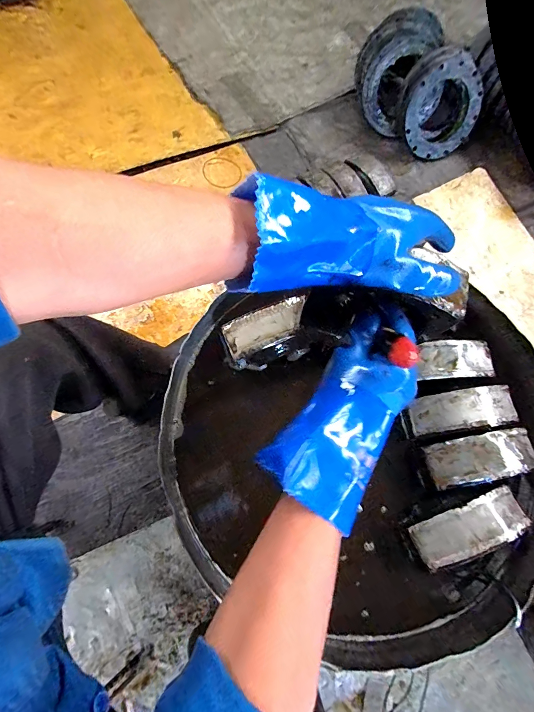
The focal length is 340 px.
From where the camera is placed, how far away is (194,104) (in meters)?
1.136

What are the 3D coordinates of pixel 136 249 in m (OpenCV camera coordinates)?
(-0.083, -0.068, 0.214)

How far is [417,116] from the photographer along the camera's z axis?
3.377 ft

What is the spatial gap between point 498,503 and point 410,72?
3.921 ft

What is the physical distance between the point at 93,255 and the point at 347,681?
96.5 centimetres

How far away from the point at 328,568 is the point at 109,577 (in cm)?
68.6

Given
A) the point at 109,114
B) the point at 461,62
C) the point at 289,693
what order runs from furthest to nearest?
the point at 109,114 → the point at 461,62 → the point at 289,693

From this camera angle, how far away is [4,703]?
202 millimetres

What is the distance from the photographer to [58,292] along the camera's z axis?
0.207 m

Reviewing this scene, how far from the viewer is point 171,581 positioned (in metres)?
0.732

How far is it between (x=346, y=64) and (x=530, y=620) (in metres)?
1.752

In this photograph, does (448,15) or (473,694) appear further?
(448,15)

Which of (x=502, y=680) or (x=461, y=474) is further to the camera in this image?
(x=502, y=680)

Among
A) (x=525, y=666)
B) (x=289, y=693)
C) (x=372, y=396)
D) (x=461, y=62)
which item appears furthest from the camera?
(x=461, y=62)

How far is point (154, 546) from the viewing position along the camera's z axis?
2.466ft

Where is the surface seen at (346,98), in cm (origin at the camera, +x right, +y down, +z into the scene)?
(26.9, -87.4, 113.9)

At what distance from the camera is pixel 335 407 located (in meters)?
0.297

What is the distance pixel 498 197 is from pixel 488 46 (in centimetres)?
42.5

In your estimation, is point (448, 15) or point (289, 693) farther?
point (448, 15)

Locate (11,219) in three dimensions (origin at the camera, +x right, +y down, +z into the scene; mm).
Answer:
(-134, -72, 176)

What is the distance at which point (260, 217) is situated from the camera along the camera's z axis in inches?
9.25

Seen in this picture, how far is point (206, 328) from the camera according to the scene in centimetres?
56.4

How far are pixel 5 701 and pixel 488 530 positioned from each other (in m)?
0.504
